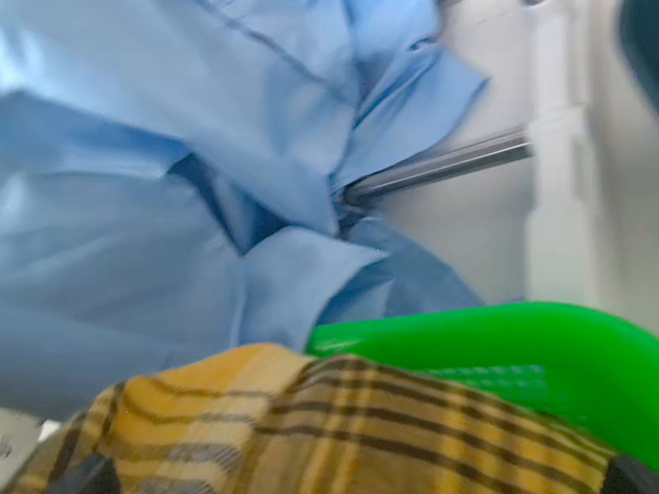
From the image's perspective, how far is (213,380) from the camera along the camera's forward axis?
198 millimetres

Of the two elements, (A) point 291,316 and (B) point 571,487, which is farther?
(A) point 291,316

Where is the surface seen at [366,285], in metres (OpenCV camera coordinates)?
(0.022, 0.019, 0.274)

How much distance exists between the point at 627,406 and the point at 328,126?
28.8 cm

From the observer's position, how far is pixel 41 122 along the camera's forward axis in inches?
8.96

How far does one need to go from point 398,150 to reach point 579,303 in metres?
0.19

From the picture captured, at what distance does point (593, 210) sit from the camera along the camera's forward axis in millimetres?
224

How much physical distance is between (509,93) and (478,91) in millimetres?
27

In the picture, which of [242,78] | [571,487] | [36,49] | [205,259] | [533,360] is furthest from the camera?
[242,78]

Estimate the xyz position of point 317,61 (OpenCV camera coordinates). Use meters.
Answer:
(-0.008, -0.142, 0.385)

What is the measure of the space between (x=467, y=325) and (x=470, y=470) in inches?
1.97

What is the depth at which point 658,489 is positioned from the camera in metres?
0.08

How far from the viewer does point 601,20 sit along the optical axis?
0.29 metres

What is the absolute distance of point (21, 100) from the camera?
0.719 ft

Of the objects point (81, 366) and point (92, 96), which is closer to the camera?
point (92, 96)

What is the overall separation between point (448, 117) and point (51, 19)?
0.832ft

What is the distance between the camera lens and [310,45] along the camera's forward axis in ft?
1.26

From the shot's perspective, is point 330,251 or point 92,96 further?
point 330,251

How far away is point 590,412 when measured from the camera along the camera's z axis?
16.3 centimetres

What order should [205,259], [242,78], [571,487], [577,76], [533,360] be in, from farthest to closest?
[242,78] > [205,259] > [577,76] > [533,360] > [571,487]

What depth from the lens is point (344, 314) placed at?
26.6 centimetres

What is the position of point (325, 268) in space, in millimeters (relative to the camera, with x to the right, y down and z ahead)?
(-1, 10, 261)

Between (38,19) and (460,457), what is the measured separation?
0.24 metres
